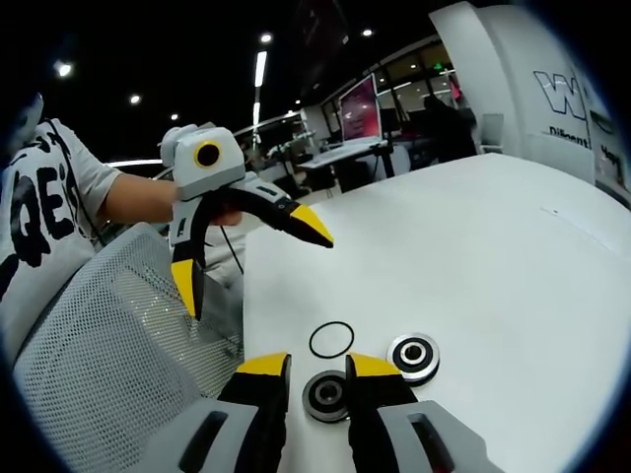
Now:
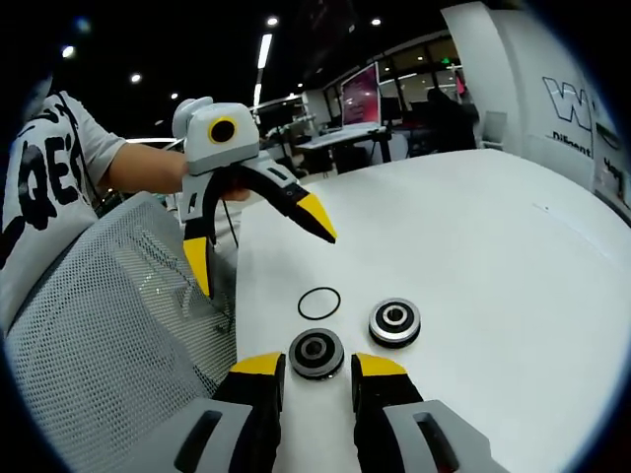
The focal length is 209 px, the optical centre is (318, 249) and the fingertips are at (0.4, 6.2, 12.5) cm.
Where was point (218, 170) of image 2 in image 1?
[207, 194]
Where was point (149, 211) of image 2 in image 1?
[148, 243]
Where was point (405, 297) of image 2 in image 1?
[421, 330]
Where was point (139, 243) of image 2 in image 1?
[140, 276]
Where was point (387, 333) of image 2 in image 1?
[406, 373]
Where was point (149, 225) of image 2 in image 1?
[148, 257]
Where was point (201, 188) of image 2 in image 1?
[190, 212]
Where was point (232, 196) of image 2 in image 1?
[224, 220]
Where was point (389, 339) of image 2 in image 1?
[408, 379]
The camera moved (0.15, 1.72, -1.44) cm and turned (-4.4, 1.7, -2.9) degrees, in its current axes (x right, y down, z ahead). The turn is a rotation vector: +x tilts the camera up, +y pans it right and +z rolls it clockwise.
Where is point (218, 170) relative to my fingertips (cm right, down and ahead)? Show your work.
In image 1: (207, 194)
Lens distortion: too large to triangulate
Depth by eye ≈ 18.5 cm
Right of the camera ≈ -10.2 cm
Down from the camera ≈ -8.1 cm
From the fingertips = (right, down, depth) − fingertips = (-10.2, -8.1, 18.5) − (0.4, 6.2, 12.5) = (-10.6, -14.3, 6.0) cm
Between the fingers? no
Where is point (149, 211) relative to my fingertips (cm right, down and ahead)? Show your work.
In image 1: (148, 243)
Lens distortion: too large to triangulate
Depth by eye ≈ 20.5 cm
Right of the camera ≈ -22.3 cm
Down from the camera ≈ -5.1 cm
From the fingertips = (right, down, depth) − fingertips = (-22.3, -5.1, 20.5) − (0.4, 6.2, 12.5) = (-22.7, -11.3, 8.0) cm
Between the fingers? no
